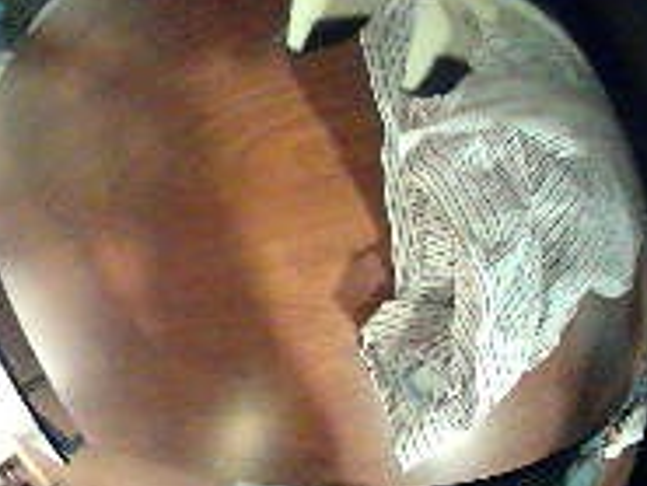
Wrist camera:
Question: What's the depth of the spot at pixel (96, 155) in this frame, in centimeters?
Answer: 16.8

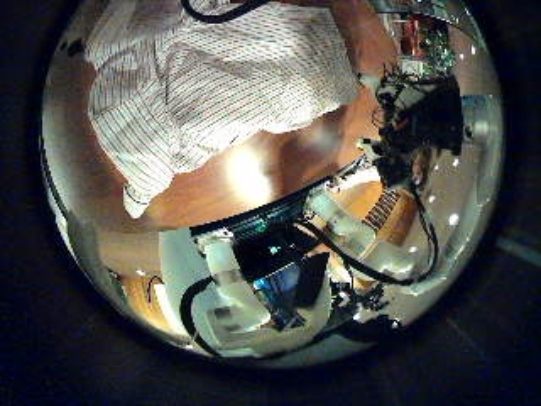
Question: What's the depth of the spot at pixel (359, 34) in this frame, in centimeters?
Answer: 23.7

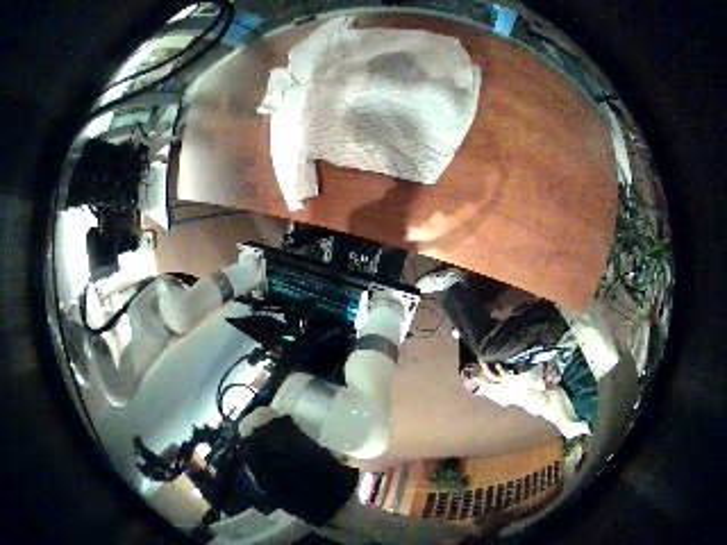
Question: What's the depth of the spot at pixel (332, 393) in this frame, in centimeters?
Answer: 19.7

